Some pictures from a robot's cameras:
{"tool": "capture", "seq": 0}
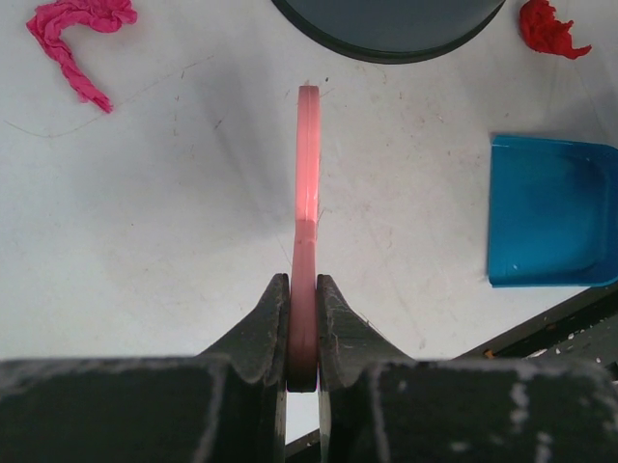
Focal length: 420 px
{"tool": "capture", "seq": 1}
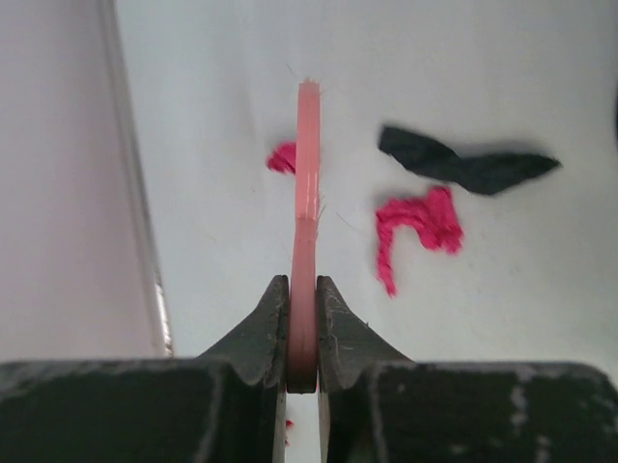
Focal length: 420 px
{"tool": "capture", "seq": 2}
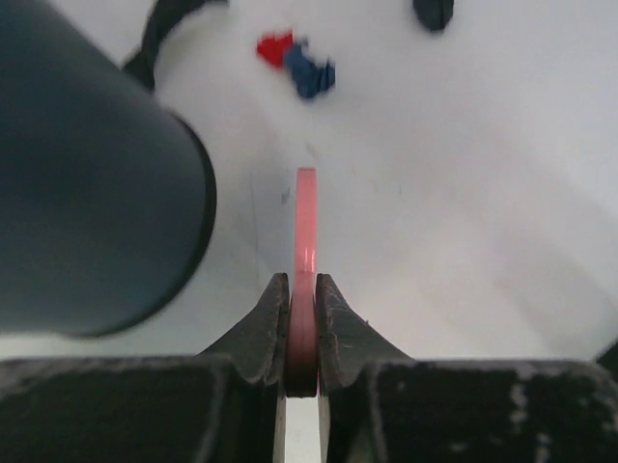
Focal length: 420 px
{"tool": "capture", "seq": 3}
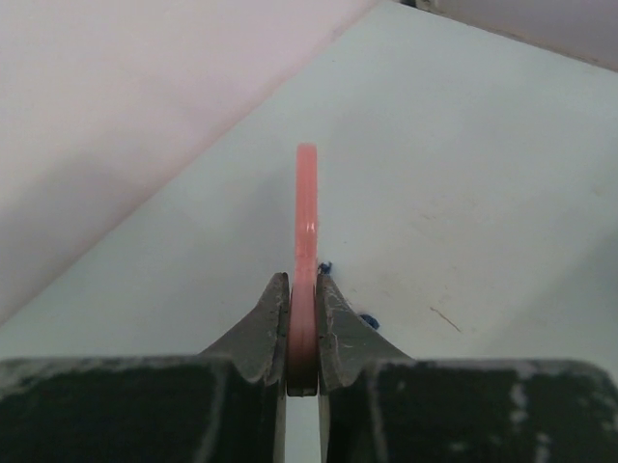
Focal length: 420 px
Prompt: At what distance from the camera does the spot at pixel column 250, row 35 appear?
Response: about 15.9 inches

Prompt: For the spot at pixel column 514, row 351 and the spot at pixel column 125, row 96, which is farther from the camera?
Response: the spot at pixel column 125, row 96

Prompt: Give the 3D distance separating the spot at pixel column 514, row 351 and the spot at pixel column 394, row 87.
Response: about 10.2 inches

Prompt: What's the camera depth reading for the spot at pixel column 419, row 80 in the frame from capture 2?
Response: about 14.3 inches

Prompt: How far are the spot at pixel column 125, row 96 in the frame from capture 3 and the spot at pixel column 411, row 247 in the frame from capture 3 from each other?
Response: about 11.1 inches

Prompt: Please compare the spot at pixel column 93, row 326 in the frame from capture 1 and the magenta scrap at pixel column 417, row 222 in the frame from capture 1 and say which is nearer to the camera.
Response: the magenta scrap at pixel column 417, row 222 in the frame from capture 1

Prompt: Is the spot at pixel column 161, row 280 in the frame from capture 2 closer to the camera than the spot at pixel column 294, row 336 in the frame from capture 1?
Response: no

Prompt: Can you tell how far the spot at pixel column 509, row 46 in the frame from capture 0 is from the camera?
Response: about 13.7 inches

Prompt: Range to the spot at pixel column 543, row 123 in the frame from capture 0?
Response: about 13.9 inches

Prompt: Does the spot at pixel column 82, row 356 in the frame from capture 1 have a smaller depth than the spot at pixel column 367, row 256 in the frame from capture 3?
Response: no

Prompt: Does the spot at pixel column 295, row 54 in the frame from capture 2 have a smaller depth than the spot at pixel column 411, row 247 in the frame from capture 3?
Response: no

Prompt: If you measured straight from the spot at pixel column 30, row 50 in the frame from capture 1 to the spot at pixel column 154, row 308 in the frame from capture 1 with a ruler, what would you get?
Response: about 12.9 inches

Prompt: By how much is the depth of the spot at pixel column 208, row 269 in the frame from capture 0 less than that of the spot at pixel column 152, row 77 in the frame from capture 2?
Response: 2.8 inches

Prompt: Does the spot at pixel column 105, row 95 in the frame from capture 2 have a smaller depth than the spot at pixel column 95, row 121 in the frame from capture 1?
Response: yes

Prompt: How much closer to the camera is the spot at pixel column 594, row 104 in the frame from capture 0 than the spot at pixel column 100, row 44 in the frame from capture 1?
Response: 6.6 inches

